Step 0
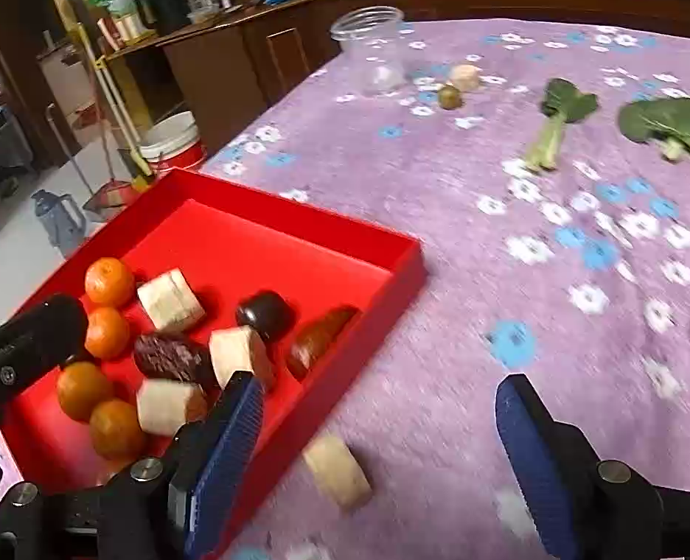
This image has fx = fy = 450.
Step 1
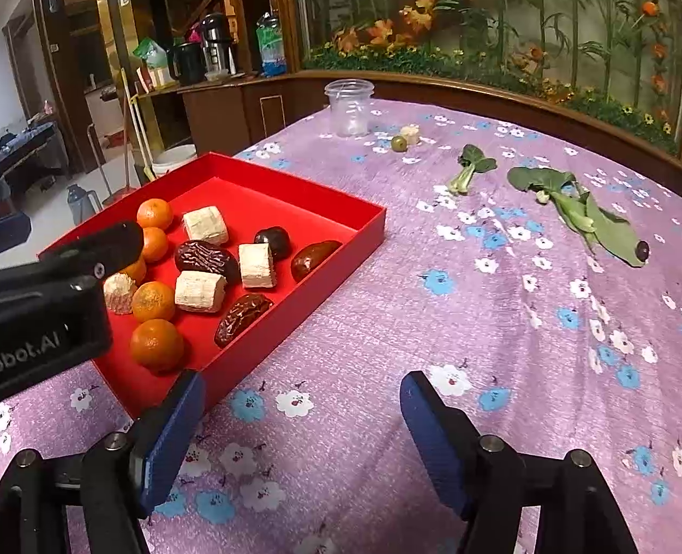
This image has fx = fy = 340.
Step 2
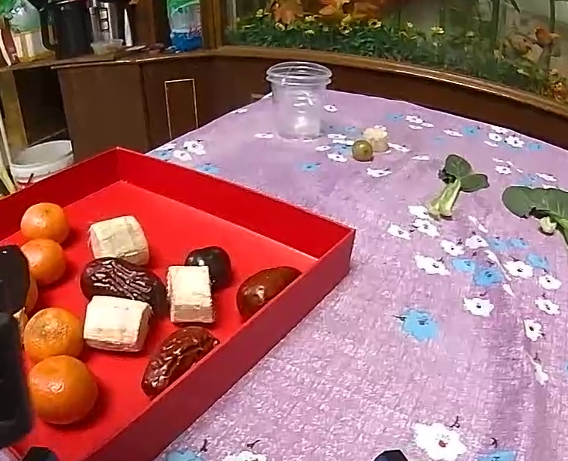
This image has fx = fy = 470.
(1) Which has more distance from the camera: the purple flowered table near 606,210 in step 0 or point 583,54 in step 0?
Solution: point 583,54 in step 0
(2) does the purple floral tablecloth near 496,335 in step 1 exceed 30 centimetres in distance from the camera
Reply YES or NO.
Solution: NO
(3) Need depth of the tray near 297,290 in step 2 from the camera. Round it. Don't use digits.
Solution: twenty-five centimetres
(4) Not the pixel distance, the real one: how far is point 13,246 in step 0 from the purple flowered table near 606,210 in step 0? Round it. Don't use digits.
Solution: three hundred seven centimetres
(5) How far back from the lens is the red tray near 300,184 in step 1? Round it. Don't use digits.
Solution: thirty-one centimetres
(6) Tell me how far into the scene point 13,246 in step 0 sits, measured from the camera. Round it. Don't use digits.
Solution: two hundred thirty-one centimetres
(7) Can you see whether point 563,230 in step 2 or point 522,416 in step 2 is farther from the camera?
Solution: point 563,230 in step 2
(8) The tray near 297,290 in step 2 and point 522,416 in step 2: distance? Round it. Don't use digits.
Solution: fourteen centimetres
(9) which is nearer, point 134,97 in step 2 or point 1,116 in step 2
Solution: point 134,97 in step 2
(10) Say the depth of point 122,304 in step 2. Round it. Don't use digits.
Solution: twenty-three centimetres
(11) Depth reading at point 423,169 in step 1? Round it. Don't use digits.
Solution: forty centimetres
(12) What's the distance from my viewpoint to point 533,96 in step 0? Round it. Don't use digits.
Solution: thirty-eight centimetres
